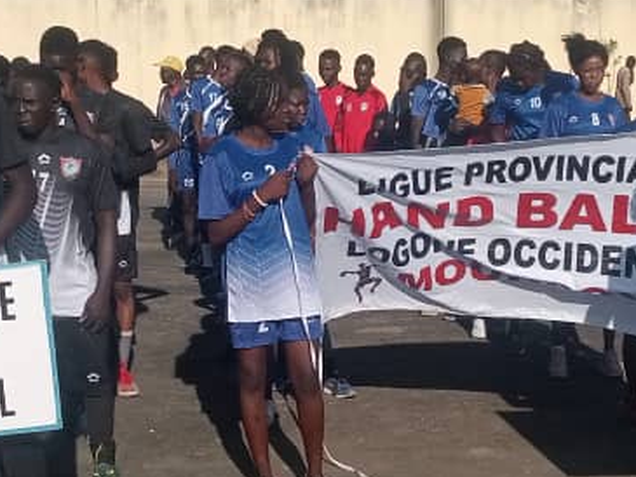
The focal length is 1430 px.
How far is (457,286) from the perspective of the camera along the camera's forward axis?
24.1ft

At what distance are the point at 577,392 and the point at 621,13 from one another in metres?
22.1

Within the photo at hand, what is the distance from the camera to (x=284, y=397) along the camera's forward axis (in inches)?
332

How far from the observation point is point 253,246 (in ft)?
19.7

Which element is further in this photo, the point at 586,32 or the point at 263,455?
the point at 586,32

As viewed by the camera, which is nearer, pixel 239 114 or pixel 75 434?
pixel 239 114

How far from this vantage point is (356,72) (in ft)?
45.2

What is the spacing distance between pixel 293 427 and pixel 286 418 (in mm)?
217

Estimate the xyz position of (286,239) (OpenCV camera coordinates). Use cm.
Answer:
(-13, 0, 600)

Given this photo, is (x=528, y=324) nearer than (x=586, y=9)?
Yes

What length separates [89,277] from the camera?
5944 mm

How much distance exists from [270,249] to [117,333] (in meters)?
1.20

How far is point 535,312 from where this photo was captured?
7257 mm

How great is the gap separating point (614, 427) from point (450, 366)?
5.66ft

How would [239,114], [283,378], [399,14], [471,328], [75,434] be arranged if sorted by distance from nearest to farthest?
[239,114] → [75,434] → [283,378] → [471,328] → [399,14]

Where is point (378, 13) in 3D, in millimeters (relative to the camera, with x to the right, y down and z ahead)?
(1231, -4546, 28953)

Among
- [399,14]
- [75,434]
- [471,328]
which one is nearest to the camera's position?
[75,434]

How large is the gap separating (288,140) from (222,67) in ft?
16.8

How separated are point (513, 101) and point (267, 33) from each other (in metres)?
1.75

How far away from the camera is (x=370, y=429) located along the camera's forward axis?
7.58 metres

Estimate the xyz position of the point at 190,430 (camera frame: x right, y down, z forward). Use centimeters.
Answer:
(-68, 103, 764)

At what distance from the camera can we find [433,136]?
37.9 ft

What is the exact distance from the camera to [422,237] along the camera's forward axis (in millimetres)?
7338
